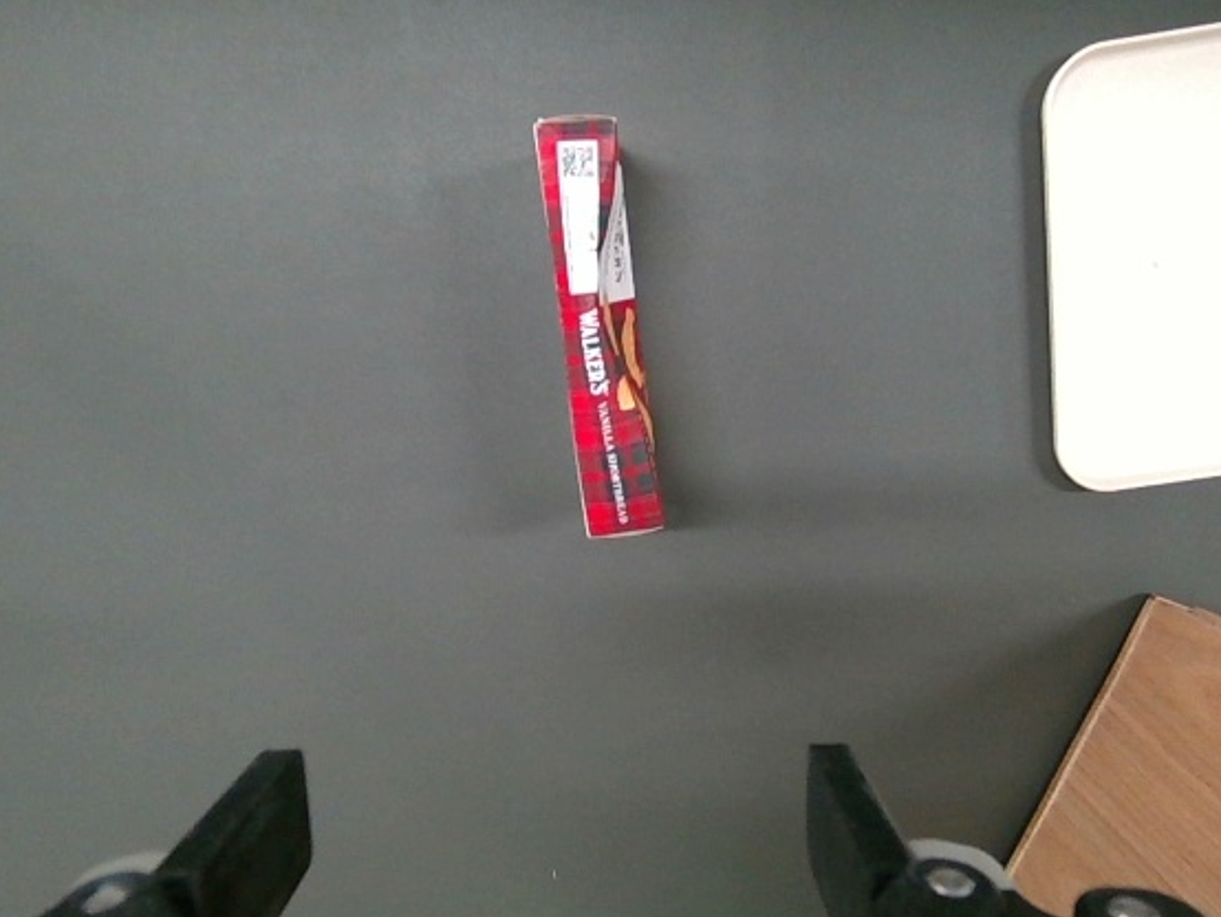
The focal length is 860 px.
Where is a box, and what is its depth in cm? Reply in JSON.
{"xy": [604, 329], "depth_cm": 42.5}
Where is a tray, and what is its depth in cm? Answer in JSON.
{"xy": [1182, 247], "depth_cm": 50.8}
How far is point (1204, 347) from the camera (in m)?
0.52
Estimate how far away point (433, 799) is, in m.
0.61
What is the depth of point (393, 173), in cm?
51.1
